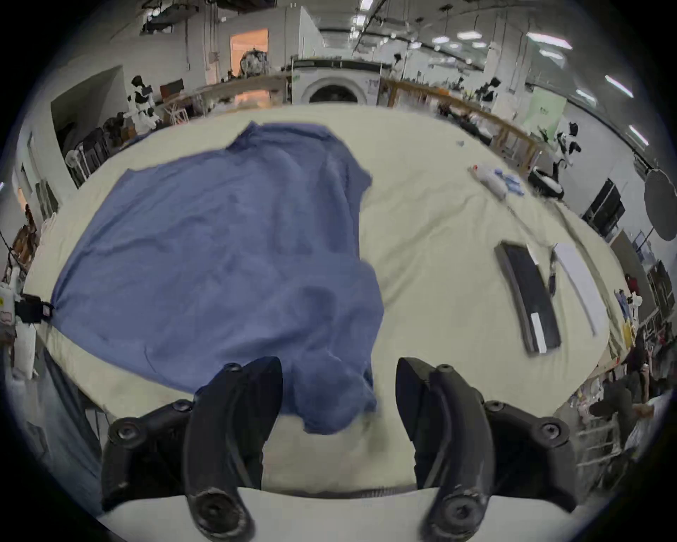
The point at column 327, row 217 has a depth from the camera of 22.8cm.
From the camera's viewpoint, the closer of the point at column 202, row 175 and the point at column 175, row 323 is the point at column 175, row 323.
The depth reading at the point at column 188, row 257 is 20.0cm.
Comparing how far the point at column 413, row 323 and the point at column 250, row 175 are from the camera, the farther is the point at column 250, row 175.
